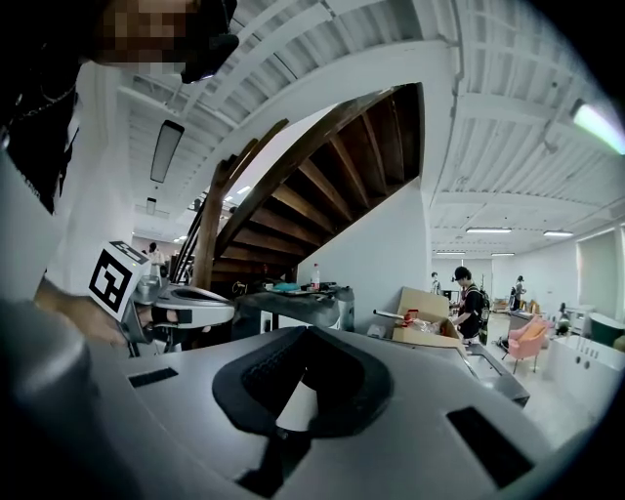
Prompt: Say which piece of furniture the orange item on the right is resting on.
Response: The orange item is on the pink chair.

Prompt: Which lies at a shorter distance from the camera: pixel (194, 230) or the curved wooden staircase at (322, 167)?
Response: the curved wooden staircase at (322, 167)

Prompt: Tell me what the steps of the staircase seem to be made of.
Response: The steps seem to be made of dark brown wood.

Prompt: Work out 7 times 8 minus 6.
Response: It equals 50.

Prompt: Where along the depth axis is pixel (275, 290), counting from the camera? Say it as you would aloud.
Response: one hundred one centimetres

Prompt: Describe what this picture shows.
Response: A wide-angle view from a gripper shows a bright white indoor space with a staircase, a cluttered table, an open cardboard box, a pink chair and several people.

